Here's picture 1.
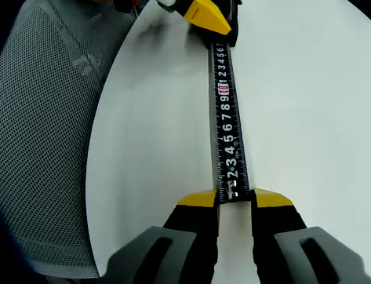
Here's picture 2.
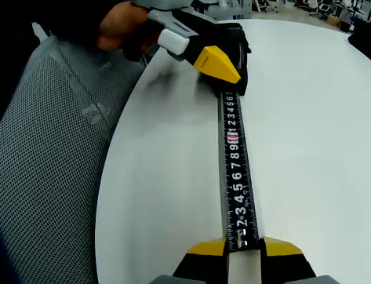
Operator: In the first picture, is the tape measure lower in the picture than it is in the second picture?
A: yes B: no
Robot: B: no
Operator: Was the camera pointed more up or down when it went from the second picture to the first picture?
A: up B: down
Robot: B: down
